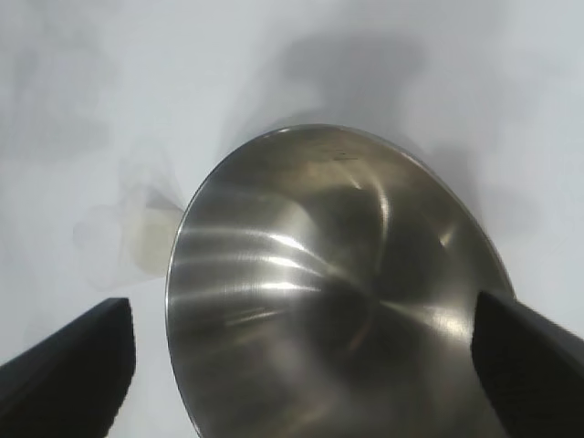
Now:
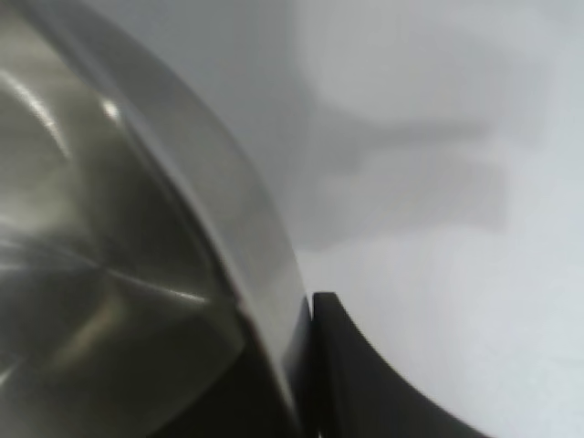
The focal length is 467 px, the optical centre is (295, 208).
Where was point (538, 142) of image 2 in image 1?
[493, 230]
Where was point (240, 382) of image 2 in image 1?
on the gripper
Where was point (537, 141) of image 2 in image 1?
[492, 229]
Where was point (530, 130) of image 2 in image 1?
[487, 223]
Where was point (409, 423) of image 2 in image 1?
on the gripper
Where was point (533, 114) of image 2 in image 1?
[486, 214]
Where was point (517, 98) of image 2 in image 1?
[476, 206]
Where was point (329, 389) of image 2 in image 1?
on the gripper
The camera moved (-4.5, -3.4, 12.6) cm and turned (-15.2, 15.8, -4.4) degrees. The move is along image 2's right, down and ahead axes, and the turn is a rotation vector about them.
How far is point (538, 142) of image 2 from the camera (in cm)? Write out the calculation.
Same point in image 1: (493, 230)
Lens distortion: small
Corrected for the turn = (493, 230) rotated by (15.2, -15.8, 4.4) degrees = (358, 116)
Shift in x = 358 - 538 = -180 px
Pixels from centre = 358 - 295 = 63 px
Depth = (focal length * move right - pixels from centre * move ahead) / shift = (467 * (-4.5) - 63 * 12.6) / (-180) = (-2101.5 - 793.8) / (-180) = -2895.3 / (-180) = 16.1 cm
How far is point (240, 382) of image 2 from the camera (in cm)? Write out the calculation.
Same point in image 1: it moves with the camera, so can't triangulate
Depth ≈ 7.8 cm
